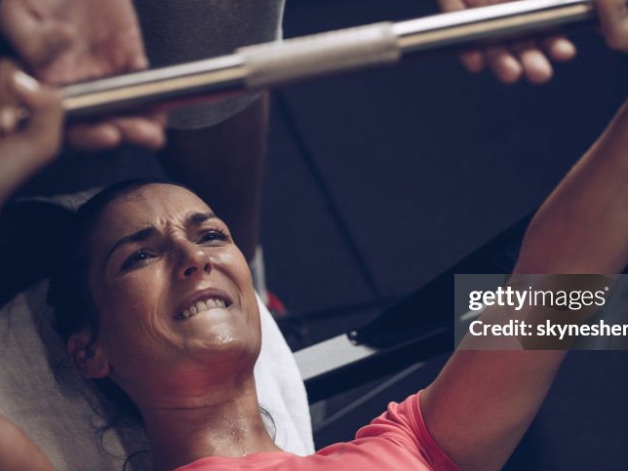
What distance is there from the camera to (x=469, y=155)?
8.05 feet

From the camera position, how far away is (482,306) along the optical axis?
5.31 feet

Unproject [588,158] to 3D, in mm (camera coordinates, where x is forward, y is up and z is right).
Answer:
(1180, 81, 290)

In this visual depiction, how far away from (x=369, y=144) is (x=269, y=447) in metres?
1.15

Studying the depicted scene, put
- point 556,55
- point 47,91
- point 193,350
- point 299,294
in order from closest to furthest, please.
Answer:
point 47,91 < point 556,55 < point 193,350 < point 299,294

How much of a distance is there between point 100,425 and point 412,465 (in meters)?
0.47

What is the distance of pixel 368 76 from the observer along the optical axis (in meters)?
2.59

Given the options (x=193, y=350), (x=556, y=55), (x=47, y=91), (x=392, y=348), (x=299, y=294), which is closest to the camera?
(x=47, y=91)

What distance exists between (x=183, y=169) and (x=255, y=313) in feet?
1.44

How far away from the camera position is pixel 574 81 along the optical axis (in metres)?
2.58

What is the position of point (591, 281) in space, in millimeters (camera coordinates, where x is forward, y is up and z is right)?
(1208, -49, 299)

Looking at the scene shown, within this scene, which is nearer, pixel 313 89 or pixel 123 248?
pixel 123 248

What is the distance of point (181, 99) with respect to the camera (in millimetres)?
894

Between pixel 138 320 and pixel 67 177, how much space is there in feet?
1.99

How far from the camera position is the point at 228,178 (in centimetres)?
180

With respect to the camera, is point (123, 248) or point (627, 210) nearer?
point (627, 210)

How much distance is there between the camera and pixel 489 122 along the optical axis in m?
2.51

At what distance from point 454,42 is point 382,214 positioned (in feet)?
4.64

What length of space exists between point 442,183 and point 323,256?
1.03 ft

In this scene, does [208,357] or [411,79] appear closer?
[208,357]

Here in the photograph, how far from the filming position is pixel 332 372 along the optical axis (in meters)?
1.70

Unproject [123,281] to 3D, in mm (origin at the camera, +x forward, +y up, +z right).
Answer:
(1423, -57, -238)

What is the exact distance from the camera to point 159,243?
56.8 inches
